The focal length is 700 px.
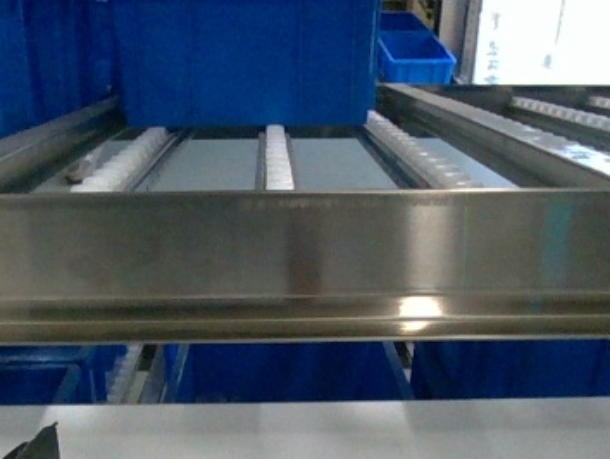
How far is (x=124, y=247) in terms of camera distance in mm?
415

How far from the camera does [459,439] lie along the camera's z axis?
47.8cm

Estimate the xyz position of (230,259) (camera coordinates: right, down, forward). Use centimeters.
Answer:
(-4.6, 1.9, 42.1)

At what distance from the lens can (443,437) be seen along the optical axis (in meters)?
0.477

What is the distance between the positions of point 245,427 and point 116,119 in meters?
0.562

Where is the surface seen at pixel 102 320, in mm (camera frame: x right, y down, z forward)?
(-129, 58, 432)

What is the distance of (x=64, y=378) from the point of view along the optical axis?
101.9 cm

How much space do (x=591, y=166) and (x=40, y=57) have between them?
63.7cm

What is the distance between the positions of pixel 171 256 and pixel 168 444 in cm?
14.3

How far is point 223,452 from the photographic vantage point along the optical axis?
0.460 metres

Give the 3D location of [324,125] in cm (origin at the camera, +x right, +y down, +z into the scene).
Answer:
(2.5, -13.8, 95.5)

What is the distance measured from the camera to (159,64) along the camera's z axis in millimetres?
900

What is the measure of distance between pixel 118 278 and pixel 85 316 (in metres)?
0.038

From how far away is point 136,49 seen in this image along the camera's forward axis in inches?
35.09

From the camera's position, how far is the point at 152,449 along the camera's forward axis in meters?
0.463

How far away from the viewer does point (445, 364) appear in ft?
3.132
